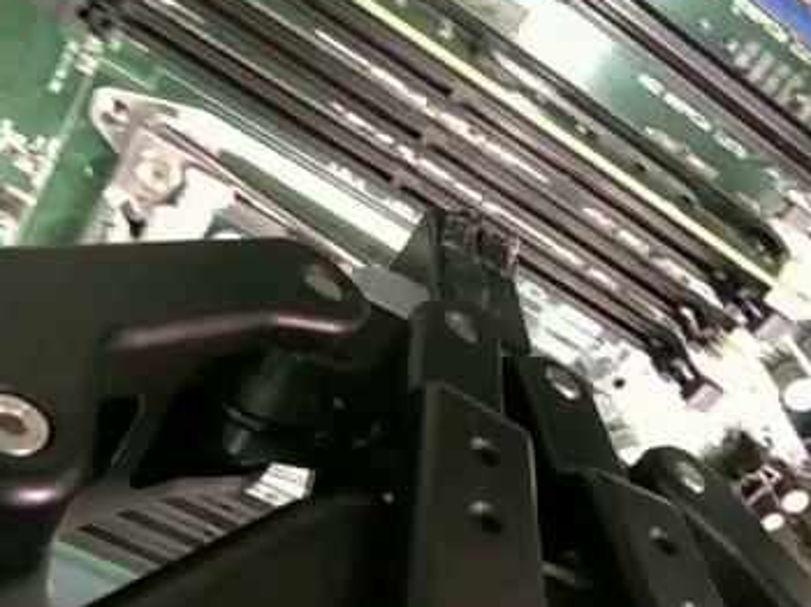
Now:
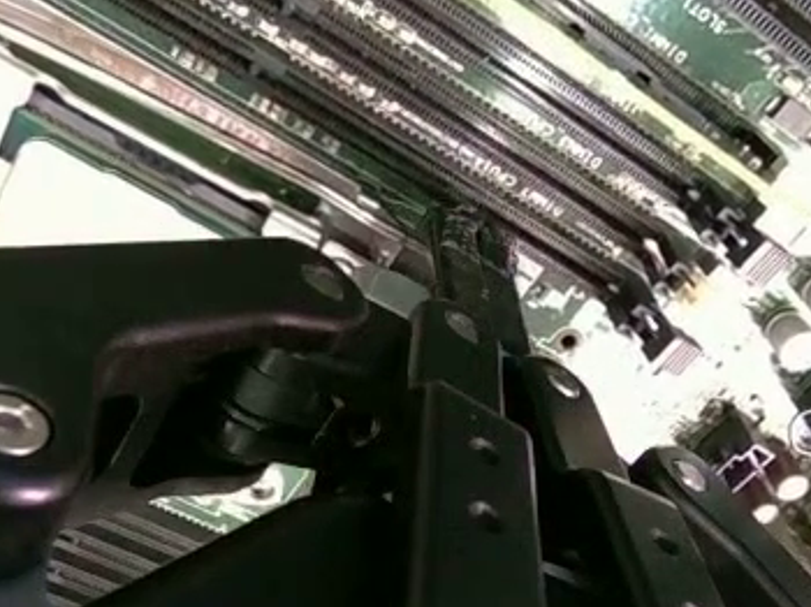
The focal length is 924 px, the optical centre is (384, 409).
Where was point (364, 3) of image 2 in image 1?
[479, 135]
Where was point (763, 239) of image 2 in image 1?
[772, 312]
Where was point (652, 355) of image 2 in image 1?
[686, 397]
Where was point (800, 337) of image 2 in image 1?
[801, 382]
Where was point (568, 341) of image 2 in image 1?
[619, 383]
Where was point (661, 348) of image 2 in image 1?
[693, 391]
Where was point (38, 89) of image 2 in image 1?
[234, 196]
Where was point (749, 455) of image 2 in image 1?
[760, 474]
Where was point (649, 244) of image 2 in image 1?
[685, 311]
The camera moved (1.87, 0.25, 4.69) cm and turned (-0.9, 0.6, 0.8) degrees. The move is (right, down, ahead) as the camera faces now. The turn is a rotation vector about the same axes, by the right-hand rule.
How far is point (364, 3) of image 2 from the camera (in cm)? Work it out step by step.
In image 1: (479, 135)
Lens distortion: small
Corrected for the turn = (479, 135) rotated by (0.9, -0.6, -0.8) degrees = (466, 118)
Parallax in y = 118 − 3 = 115 px
Pixels from centre = 118 − 409 = -291 px
Depth = (focal length × move down − pixels from centre × move ahead) ÷ parallax = (924 × 0.25 − (-291) × 4.69) ÷ 115 = (231 − (-1364.79)) ÷ 115 = 1595.79 ÷ 115 = 13.9 cm
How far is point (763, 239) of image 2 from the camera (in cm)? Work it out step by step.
In image 1: (772, 312)
Lens distortion: small
Corrected for the turn = (772, 312) rotated by (0.9, -0.6, -0.8) degrees = (760, 292)
Parallax in y = 292 − 239 = 53 px
Pixels from centre = 292 − 409 = -117 px
Depth = (focal length × move down − pixels from centre × move ahead) ÷ parallax = (924 × 0.25 − (-117) × 4.69) ÷ 53 = (231 − (-548.73)) ÷ 53 = 779.73 ÷ 53 = 14.7 cm
